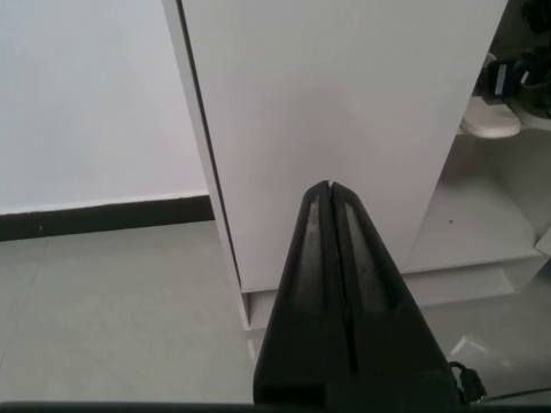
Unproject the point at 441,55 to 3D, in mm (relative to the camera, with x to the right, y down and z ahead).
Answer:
(105, -96, 232)

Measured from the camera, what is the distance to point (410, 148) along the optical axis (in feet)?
0.938

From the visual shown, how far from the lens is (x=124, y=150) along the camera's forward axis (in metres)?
0.518

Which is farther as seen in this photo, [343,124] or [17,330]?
[17,330]

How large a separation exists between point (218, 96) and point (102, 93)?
0.947 feet

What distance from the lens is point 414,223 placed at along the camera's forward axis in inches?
14.01

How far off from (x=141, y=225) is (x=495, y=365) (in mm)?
547

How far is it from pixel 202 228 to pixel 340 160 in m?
0.368

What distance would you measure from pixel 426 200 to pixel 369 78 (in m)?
0.143

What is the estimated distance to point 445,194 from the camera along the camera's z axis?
1.622 feet

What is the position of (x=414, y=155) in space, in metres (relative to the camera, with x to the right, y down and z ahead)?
(0.110, -0.041, 0.292)

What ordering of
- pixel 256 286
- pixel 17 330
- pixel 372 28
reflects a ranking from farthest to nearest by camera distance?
pixel 17 330, pixel 256 286, pixel 372 28

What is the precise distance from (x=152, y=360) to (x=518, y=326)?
49.9cm

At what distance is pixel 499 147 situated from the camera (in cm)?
51.5

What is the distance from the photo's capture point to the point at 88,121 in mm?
485

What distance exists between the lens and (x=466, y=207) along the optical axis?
48.0 centimetres

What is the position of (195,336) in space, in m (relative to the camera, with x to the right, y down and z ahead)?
(-0.107, 0.174, 0.505)

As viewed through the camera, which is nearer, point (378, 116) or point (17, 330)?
point (378, 116)

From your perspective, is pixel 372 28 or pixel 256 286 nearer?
pixel 372 28

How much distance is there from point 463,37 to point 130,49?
351 millimetres

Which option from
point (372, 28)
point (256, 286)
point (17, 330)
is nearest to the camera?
point (372, 28)

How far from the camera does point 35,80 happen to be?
1.461ft

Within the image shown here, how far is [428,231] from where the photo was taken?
46.1 cm
